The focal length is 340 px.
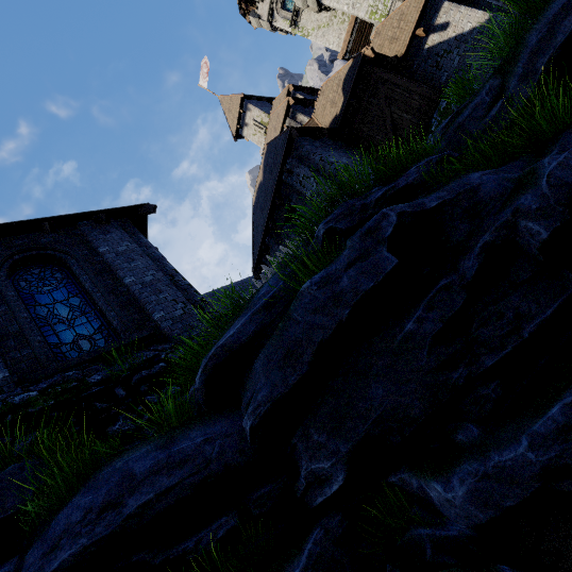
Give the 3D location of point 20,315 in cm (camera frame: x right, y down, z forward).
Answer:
(-580, 64, 783)

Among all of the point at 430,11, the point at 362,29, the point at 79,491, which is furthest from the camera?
the point at 362,29

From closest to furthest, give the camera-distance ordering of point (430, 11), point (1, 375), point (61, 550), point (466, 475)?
point (466, 475) → point (61, 550) → point (1, 375) → point (430, 11)

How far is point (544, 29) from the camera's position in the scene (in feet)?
15.8

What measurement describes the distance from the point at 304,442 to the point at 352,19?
4703cm

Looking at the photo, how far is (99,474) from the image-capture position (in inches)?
166

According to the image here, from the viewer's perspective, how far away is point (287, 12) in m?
43.5

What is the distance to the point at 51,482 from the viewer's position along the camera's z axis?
14.0ft

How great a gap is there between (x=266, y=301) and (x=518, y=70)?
17.4 feet

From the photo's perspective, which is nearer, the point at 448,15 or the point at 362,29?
the point at 448,15

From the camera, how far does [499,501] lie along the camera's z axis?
9.55 feet

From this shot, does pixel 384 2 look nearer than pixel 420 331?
No

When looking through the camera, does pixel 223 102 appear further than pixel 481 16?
Yes

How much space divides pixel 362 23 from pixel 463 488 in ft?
155

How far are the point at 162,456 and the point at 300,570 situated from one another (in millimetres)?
1907

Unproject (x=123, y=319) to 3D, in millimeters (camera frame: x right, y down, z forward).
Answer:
(-3856, 800, 8392)

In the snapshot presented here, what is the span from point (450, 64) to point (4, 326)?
57.9 feet

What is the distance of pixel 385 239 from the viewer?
11.5 feet

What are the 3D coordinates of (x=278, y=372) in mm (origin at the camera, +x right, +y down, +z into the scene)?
(-79, 944, 3731)

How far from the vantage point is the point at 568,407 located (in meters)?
2.88

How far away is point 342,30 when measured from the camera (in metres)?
39.1

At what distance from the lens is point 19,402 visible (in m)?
5.89

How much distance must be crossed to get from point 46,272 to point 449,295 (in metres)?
10.1
